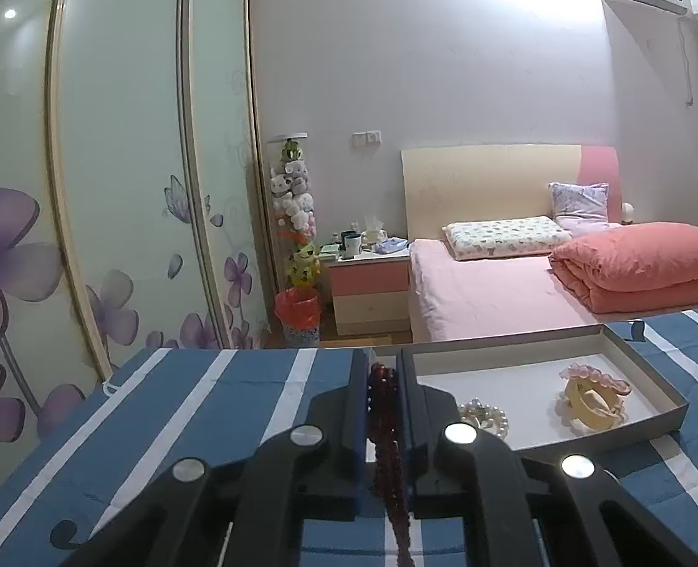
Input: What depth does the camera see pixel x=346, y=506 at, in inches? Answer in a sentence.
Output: From the viewpoint of this photo, pixel x=346, y=506 is 2.7 inches away.
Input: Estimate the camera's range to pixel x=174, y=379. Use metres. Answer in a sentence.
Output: Pixel x=174, y=379 is at a depth of 0.509 metres.
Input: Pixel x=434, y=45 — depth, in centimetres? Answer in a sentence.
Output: Pixel x=434, y=45 is at a depth of 197.7 centimetres.
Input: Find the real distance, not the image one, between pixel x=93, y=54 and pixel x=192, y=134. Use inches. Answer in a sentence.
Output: The distance separating pixel x=93, y=54 and pixel x=192, y=134 is roughly 25.3 inches.
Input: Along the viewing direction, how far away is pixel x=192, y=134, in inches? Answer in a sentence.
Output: The camera sees pixel x=192, y=134 at a depth of 56.0 inches.
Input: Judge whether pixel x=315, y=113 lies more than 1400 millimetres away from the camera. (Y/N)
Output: Y
